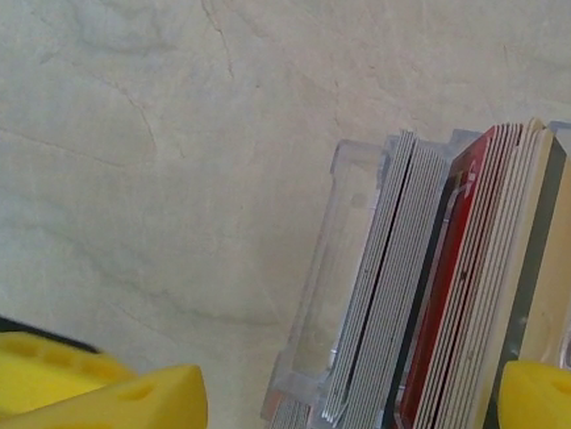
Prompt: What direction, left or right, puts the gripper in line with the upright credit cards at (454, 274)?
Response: right

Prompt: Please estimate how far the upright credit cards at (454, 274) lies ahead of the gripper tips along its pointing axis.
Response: 3.2 cm

